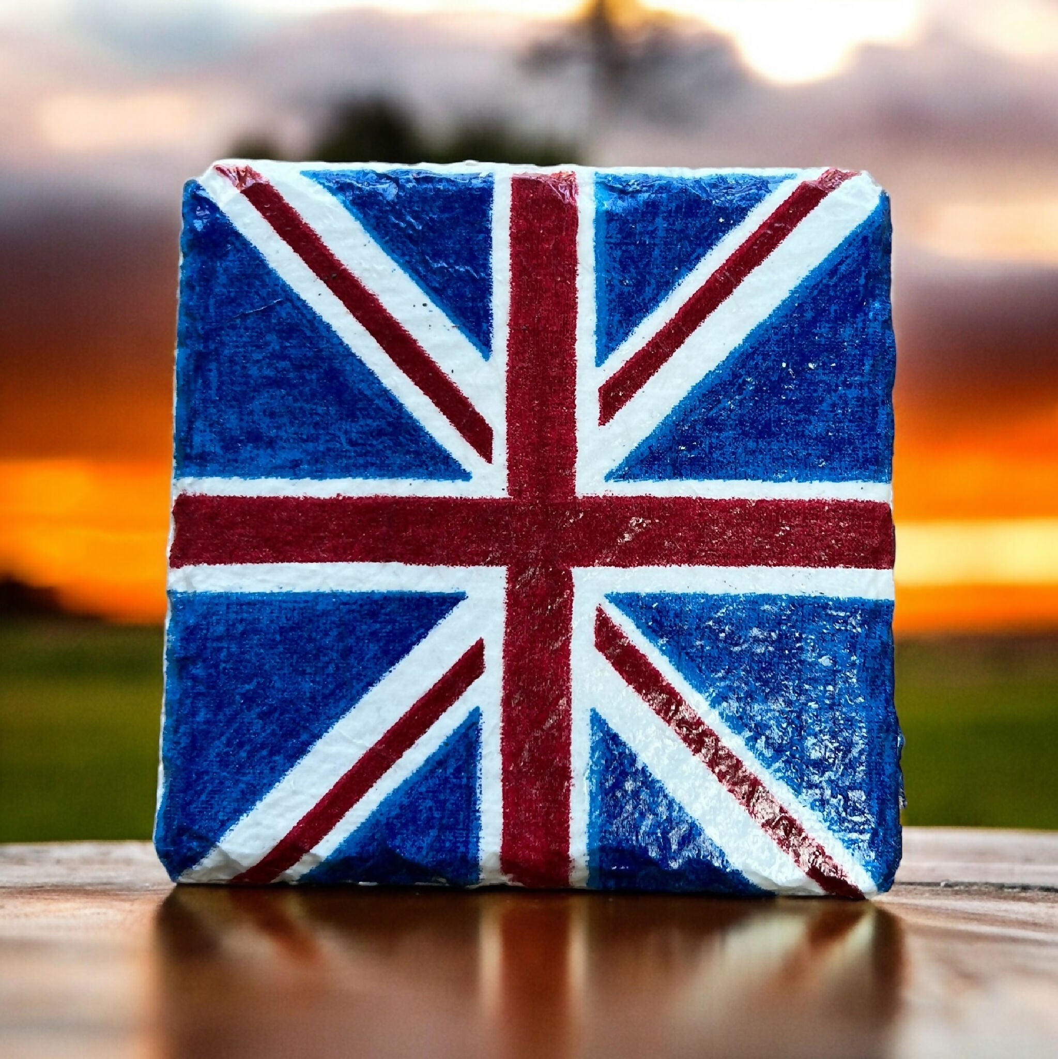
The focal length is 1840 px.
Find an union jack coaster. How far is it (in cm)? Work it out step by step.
Pixel: (531, 533)
Edge pixels: (182, 316), (896, 755)
Apparent span = sqrt((896 - 182)^2 + (755 - 316)^2) = 838 px
Real span ≈ 11.6 cm
Distance = focal length * real span / apparent span = 1840 * 11.6 / 838 = 25.5 cm
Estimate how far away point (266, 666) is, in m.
0.253
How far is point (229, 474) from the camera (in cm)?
25.6
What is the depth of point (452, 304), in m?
0.258
